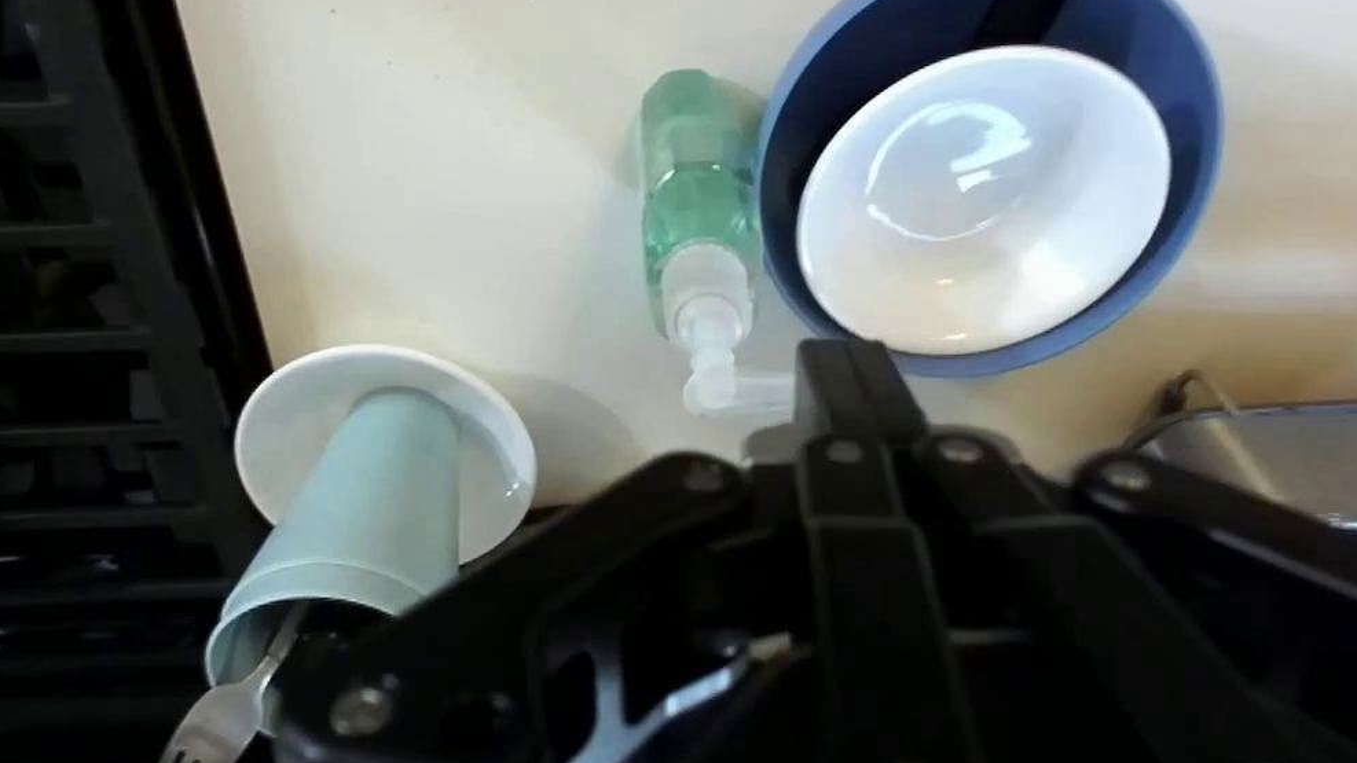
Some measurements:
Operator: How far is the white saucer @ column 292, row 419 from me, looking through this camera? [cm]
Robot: Roughly 47.0 centimeters from the viewpoint.
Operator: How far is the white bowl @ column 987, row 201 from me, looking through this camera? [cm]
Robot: Roughly 41.0 centimeters from the viewpoint.
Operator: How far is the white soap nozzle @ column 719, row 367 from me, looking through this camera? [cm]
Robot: Roughly 30.0 centimeters from the viewpoint.
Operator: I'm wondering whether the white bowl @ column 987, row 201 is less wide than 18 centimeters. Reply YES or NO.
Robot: YES
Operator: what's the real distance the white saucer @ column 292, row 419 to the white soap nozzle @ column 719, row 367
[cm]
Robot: Roughly 25.8 centimeters in a straight line.
